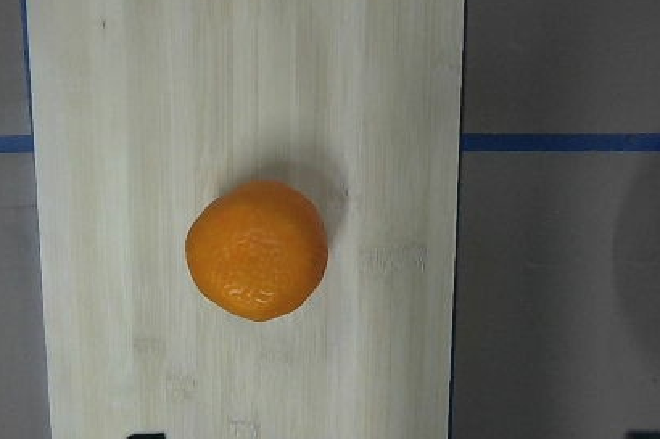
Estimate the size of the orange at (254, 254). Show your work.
Actual size ≈ 7.1 cm
Edges: (210, 299), (307, 202)
Size in the image = sqrt((307 - 210)^2 + (299 - 202)^2) = 137 px
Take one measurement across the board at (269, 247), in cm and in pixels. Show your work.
Actual size ≈ 24.2 cm
Edges: (41, 245), (455, 249)
Size in the image = sqrt((455 - 41)^2 + (249 - 245)^2) = 414 px
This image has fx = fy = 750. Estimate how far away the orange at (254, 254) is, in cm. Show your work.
Depth = focal length * actual size / size in the image = 750 * 7.1 / 137 = 38.9 cm
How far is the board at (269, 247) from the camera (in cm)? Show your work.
Depth = focal length * actual size / size in the image = 750 * 24.2 / 414 = 43.8 cm
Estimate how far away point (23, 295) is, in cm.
45.5
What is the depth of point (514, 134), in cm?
42.8
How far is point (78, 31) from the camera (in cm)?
41.7
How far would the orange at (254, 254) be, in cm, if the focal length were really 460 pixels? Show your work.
Depth = focal length * actual size / size in the image = 460 * 7.1 / 137 = 23.8 cm
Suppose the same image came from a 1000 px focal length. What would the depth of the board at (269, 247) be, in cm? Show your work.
Depth = focal length * actual size / size in the image = 1000 * 24.2 / 414 = 58.5 cm
